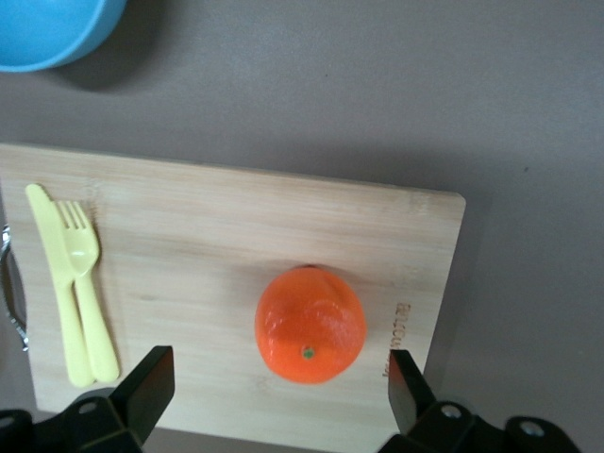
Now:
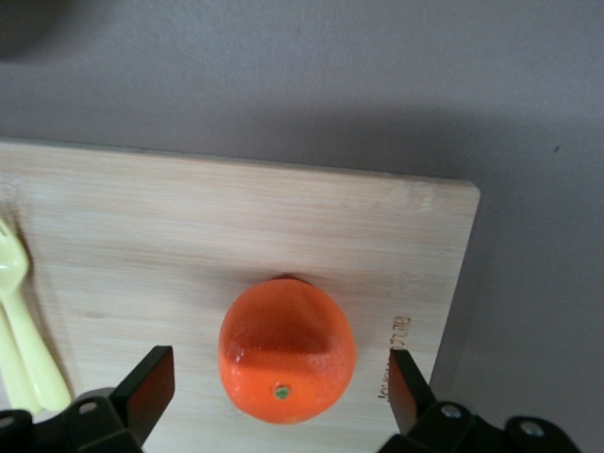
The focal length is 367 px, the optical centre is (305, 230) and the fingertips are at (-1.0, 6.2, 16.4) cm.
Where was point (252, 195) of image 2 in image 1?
[286, 200]
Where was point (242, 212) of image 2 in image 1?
[276, 213]
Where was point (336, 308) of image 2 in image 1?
[350, 290]
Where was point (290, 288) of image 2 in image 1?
[313, 273]
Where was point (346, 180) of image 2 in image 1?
[361, 190]
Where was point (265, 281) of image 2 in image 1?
[293, 269]
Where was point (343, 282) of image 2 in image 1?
[356, 273]
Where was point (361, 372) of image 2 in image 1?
[369, 352]
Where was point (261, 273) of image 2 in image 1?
[290, 264]
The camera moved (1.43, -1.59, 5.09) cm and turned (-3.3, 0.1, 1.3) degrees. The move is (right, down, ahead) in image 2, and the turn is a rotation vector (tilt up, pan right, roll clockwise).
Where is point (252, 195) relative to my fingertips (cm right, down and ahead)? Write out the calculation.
In image 1: (286, 200)
Lens distortion: small
Corrected for the turn = (286, 200) rotated by (3.3, -0.1, -1.3) degrees = (284, 179)
Shift in x = 284 - 252 = 32 px
Pixels from centre = 284 - 305 = -21 px
Depth = (focal length * move right - pixels from centre * move ahead) / shift = (367 * 1.43 - (-21) * 5.09) / 32 = (524.81 - (-106.89)) / 32 = 631.7 / 32 = 19.7 cm
Right of the camera = (x - centre x) * depth / focal length = (252 - 305) * 19.7 / 367 = -2.8 cm
Down from the camera = (y - centre y) * depth / focal length = (195 - 230) * 19.7 / 367 = -1.9 cm
From the fingertips = (right, down, depth) - fingertips = (-2.8, -1.9, 19.7) - (-1.0, 6.2, 16.4) = (-1.8, -8.1, 3.3) cm
Between the fingers? no
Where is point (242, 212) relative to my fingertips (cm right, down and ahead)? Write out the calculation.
In image 1: (276, 213)
Lens distortion: small
Corrected for the turn = (276, 213) rotated by (3.3, -0.1, -1.3) degrees = (275, 192)
Shift in x = 275 - 242 = 33 px
Pixels from centre = 275 - 305 = -30 px
Depth = (focal length * move right - pixels from centre * move ahead) / shift = (367 * 1.43 - (-30) * 5.09) / 33 = (524.81 - (-152.7)) / 33 = 677.51 / 33 = 20.5 cm
Right of the camera = (x - centre x) * depth / focal length = (242 - 305) * 20.5 / 367 = -3.5 cm
Down from the camera = (y - centre y) * depth / focal length = (212 - 230) * 20.5 / 367 = -1.0 cm
From the fingertips = (right, down, depth) - fingertips = (-3.5, -1.0, 20.5) - (-1.0, 6.2, 16.4) = (-2.5, -7.2, 4.1) cm
Between the fingers? no
